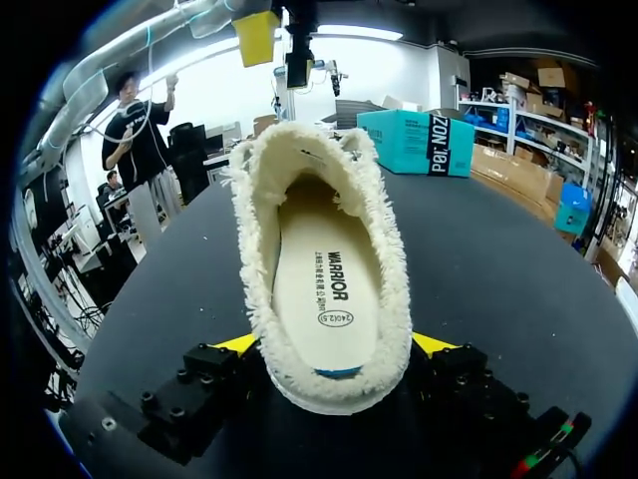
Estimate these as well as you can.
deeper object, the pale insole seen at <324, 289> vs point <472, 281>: point <472, 281>
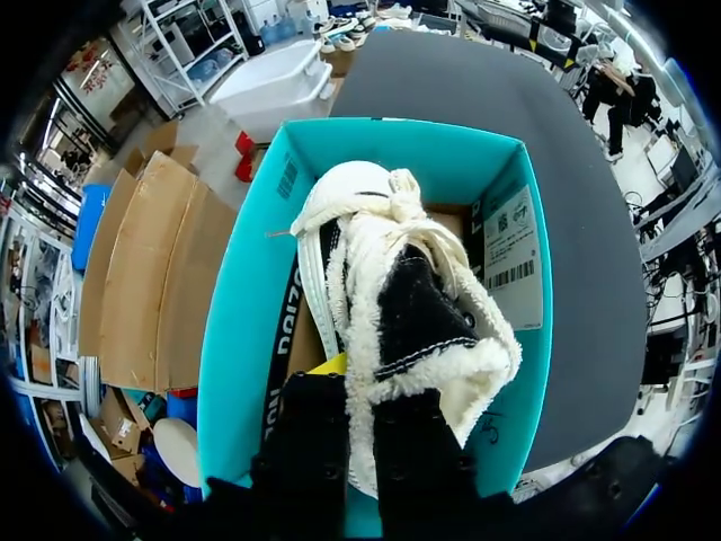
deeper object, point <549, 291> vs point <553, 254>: point <553, 254>
